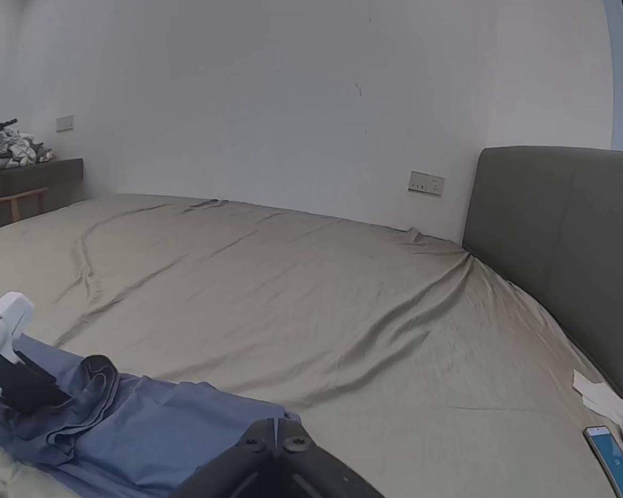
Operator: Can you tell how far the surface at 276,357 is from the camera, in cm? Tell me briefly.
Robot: In this image, the depth of the surface at 276,357 is roughly 41.7 cm.
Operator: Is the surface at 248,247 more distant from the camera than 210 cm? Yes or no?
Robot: No.
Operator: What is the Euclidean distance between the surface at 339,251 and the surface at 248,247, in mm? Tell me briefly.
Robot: From the surface at 339,251 to the surface at 248,247 it is 286 mm.
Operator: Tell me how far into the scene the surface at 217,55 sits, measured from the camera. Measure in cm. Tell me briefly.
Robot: The distance between the lens and the surface at 217,55 is 131.5 cm.
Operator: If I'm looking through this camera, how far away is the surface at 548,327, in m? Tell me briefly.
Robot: The surface at 548,327 lies at roughly 0.639 m from the camera.
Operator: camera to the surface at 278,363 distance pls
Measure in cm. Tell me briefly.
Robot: Seen from the camera, the surface at 278,363 lies at a depth of 40.4 cm.
